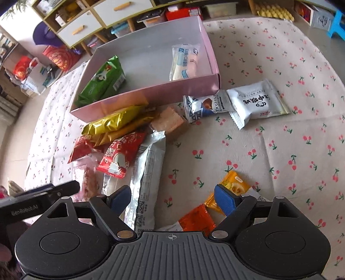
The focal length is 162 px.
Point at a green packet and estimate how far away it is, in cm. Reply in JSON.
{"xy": [103, 82], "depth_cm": 23.3}
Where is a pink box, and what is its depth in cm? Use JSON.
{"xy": [140, 101], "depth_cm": 22.6}
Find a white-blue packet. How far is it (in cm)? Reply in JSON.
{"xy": [185, 62], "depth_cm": 22.7}
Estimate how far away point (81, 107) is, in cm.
24.2
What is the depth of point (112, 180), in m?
0.196
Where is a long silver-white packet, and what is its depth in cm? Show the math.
Pixel: (146, 183)
Endpoints: (130, 181), (159, 185)
Apparent span = sqrt((159 - 130)**2 + (185 - 181)**2) = 29 px
Actual span ~ 3.4 cm
Depth = focal length * actual span / apparent span = 162 * 3.4 / 29 = 19.0 cm
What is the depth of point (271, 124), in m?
0.179
